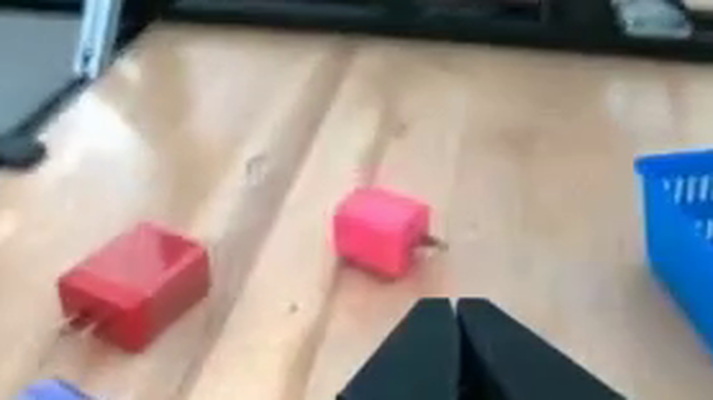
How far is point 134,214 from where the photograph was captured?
46.6cm

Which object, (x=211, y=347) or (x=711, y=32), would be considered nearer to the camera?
(x=211, y=347)

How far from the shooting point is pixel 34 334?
385mm

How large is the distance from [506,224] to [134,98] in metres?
0.28

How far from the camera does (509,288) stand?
1.342 feet

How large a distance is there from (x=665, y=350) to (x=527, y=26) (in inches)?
13.29

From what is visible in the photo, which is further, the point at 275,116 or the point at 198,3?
the point at 198,3

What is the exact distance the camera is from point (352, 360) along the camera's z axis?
37.0cm

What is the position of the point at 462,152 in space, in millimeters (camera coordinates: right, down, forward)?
(67, -30, 519)

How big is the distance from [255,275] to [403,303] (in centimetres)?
7.7

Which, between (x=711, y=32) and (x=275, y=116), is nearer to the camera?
(x=275, y=116)

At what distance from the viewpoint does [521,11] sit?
0.67 metres

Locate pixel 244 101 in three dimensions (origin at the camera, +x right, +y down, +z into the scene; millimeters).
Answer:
(-77, -69, 580)

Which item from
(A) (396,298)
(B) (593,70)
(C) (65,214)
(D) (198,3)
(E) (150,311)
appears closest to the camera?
(E) (150,311)

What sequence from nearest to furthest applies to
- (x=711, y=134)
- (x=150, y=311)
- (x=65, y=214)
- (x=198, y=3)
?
(x=150, y=311), (x=65, y=214), (x=711, y=134), (x=198, y=3)

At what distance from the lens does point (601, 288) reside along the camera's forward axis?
1.339 feet

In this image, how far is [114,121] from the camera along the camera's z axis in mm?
557

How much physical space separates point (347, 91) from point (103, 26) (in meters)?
0.20

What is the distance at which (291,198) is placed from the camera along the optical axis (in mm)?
477

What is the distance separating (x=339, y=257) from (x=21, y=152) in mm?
223

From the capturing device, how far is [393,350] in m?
0.09

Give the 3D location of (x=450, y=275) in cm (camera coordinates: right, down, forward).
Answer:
(4.7, 3.8, 41.7)

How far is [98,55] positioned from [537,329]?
1.320 feet
